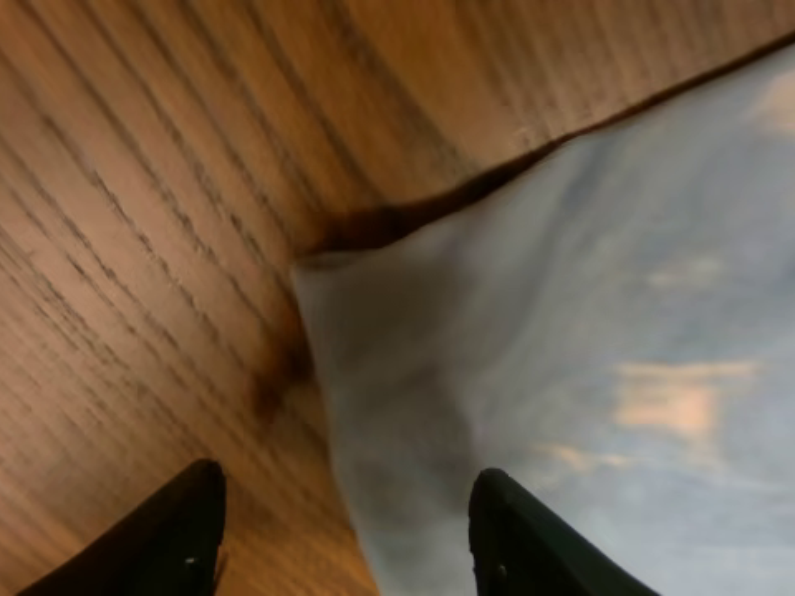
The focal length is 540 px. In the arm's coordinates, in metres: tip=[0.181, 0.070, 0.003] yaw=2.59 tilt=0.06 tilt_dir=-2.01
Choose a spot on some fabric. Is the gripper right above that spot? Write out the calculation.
Fabric: at (605, 340)
Where the gripper would land: (346, 438)
Offset right in the image ~ 0.047 m
Offset up in the image ~ 0.024 m
Image right, in the arm's axes = (cos(yaw), sin(yaw)) = (cos(2.59), sin(2.59)) = (-0.852, 0.524)
Image up, in the arm's axes = (-sin(yaw), cos(yaw)) = (-0.524, -0.852)
Move = offset right * image right + offset up * image up = 0.047 * (-0.852, 0.524) + 0.024 * (-0.524, -0.852) = (-0.053, 0.004) m
Target = tip + move = (0.181, 0.070) + (-0.053, 0.004) = (0.128, 0.074) m
Length of the move = sqrt((-0.053)**2 + 0.004**2) = 0.053 m
Lined up (within 0.02 m)? 0.053 >= 0.02, so no
